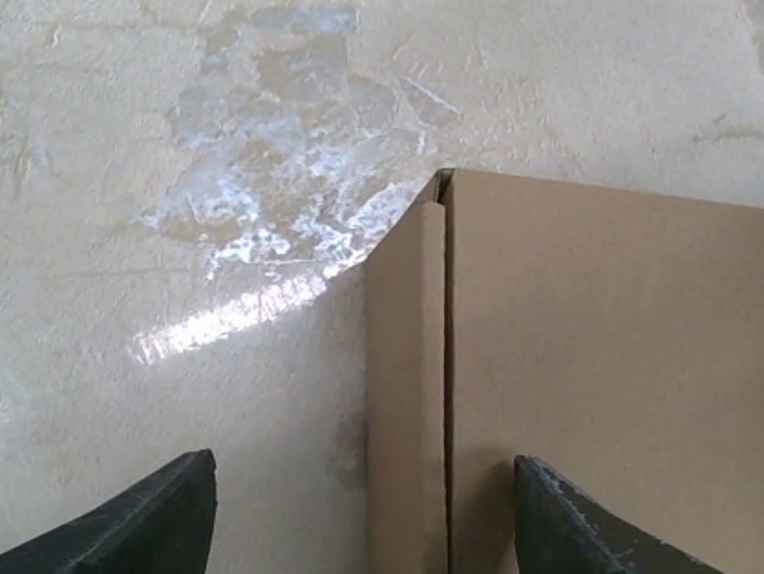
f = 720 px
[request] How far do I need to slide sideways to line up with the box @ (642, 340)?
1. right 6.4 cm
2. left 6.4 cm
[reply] 1
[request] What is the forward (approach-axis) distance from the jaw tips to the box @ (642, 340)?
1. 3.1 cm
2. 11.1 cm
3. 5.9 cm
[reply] 1
